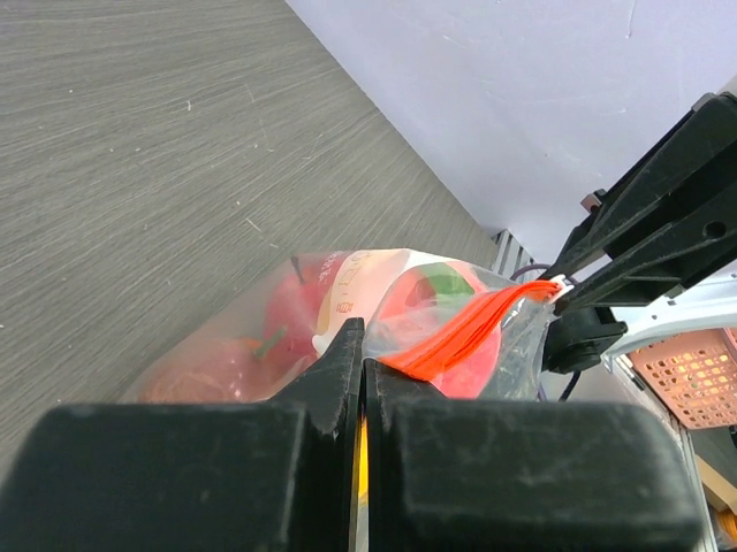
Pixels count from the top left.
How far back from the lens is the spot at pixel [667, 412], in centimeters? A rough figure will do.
That's 90 centimeters.

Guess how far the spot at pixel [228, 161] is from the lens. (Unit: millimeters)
433 millimeters, roughly.

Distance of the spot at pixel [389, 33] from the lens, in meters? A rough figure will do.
About 0.70 meters from the camera.

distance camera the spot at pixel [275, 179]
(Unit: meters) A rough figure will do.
Somewhere near 0.47 meters.

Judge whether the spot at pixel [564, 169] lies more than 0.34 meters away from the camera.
yes

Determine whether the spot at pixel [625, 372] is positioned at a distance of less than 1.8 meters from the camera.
yes

